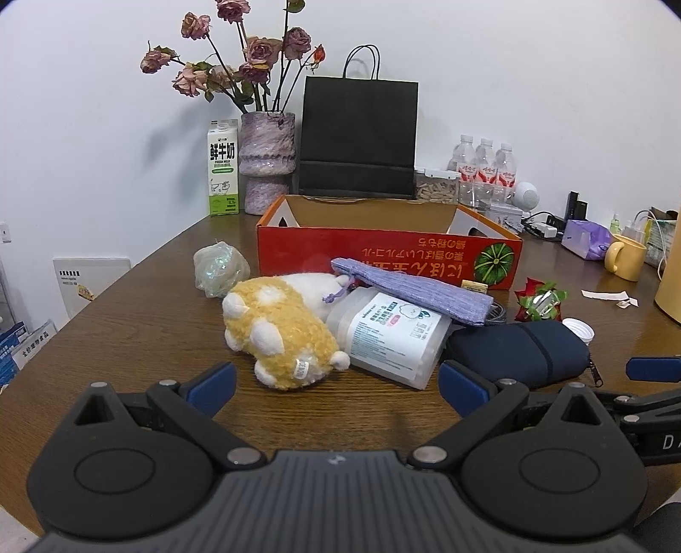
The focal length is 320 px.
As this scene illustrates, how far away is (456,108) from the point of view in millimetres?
702

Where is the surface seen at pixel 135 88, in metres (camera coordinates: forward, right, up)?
(0.657, -0.594, 0.575)

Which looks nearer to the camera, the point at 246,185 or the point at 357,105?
the point at 357,105

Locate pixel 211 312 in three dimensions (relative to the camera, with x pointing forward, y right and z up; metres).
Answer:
(0.311, -0.131, -0.029)

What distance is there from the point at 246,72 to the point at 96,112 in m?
0.619

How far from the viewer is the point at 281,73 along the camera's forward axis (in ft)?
1.808

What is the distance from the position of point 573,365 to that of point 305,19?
892 mm

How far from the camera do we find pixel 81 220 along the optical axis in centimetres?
81.2

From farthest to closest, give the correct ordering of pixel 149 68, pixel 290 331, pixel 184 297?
pixel 149 68 > pixel 184 297 > pixel 290 331

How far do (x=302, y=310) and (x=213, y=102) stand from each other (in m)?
0.752

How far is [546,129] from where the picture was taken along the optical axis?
2.312ft

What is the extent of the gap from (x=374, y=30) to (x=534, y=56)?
0.480 meters

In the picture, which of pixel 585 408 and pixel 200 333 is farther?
pixel 200 333

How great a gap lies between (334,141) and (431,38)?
41.4cm

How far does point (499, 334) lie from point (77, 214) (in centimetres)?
120.6

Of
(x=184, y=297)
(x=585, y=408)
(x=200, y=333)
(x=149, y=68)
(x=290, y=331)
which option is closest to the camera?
(x=585, y=408)

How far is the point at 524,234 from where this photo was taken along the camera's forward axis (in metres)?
0.714

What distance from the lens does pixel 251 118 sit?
2.006 ft

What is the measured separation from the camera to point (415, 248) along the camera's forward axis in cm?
35.5

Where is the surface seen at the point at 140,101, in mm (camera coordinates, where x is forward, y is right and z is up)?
(676, -572, 532)

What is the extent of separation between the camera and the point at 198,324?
288 mm

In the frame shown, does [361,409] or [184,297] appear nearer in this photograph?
[361,409]

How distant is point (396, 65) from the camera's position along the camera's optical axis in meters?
0.660
